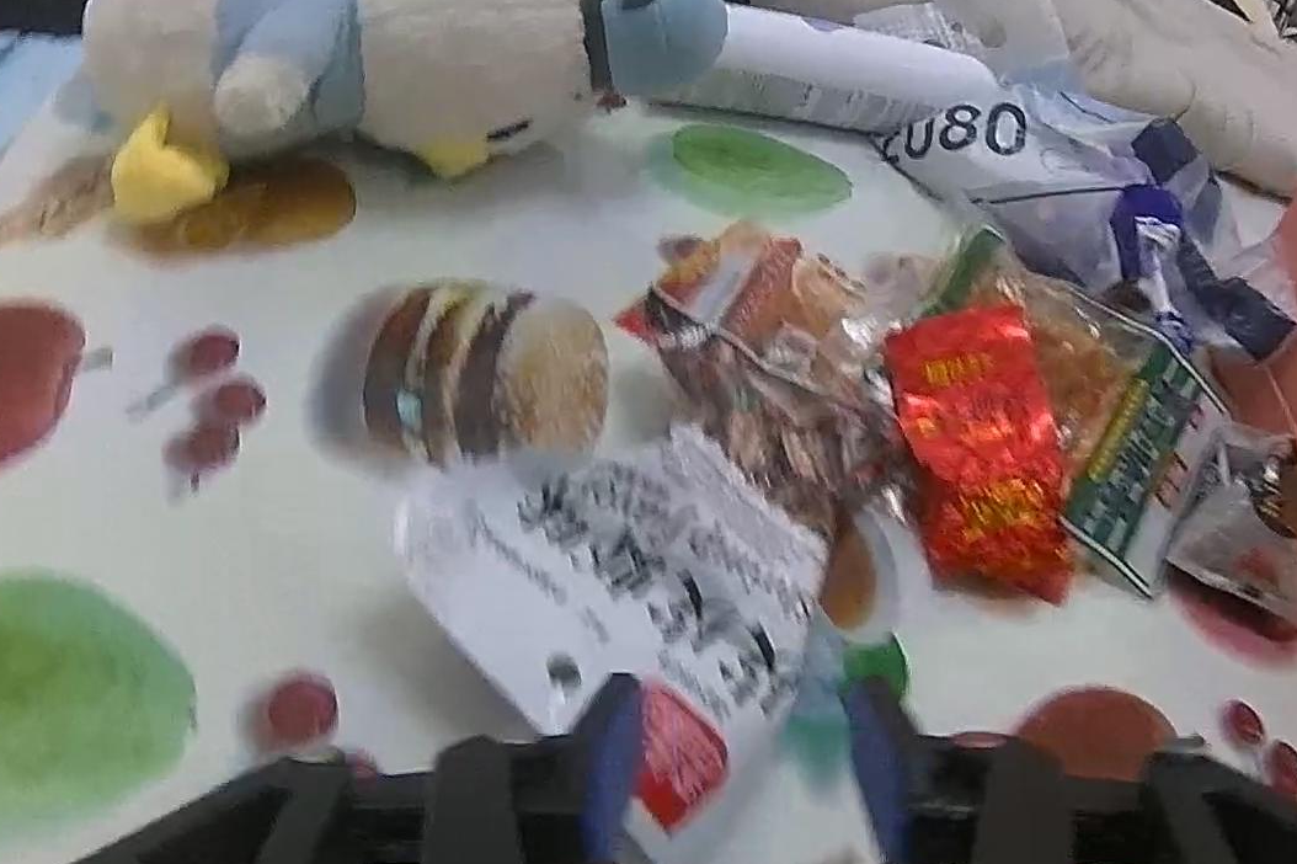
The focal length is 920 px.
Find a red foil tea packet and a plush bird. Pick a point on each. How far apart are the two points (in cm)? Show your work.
Red foil tea packet: at (972, 406), depth ≈ 32.7 cm
Plush bird: at (453, 40), depth ≈ 29.9 cm
Difference in the image plane ≈ 23.3 cm
Depth difference = 32.7 - 29.9 = 2.8 cm
Distance = √(difference in the image plane² + depth difference²) = √(23.3² + 2.8²) = 23.5 cm
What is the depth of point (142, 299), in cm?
27.2
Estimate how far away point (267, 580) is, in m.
0.23
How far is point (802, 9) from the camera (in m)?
0.56
